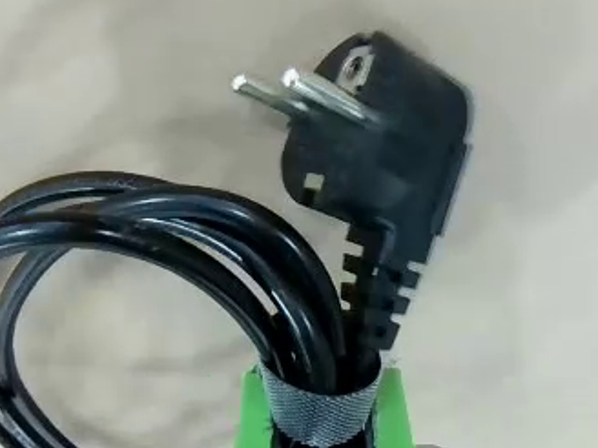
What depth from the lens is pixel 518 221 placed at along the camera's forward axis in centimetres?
16.1

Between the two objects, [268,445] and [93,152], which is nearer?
[268,445]

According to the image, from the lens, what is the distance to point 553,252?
0.546ft

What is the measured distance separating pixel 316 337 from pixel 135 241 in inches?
1.64

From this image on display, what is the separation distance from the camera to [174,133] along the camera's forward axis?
0.494ft

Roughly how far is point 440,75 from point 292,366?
0.221ft

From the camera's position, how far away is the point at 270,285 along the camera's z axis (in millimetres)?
133

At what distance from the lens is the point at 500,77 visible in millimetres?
141

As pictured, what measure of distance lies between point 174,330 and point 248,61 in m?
0.08

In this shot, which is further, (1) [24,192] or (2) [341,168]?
(1) [24,192]

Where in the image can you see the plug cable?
[146, 217]

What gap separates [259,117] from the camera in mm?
148

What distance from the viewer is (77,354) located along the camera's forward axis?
0.19 m

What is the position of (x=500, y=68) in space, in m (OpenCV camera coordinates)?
(0.045, -0.035, 0.140)

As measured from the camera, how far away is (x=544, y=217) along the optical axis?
0.527ft

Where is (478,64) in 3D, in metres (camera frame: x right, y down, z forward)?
(0.039, -0.035, 0.140)

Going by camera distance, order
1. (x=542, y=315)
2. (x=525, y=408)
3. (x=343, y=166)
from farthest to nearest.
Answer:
(x=525, y=408) → (x=542, y=315) → (x=343, y=166)

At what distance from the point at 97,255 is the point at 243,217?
0.06 metres
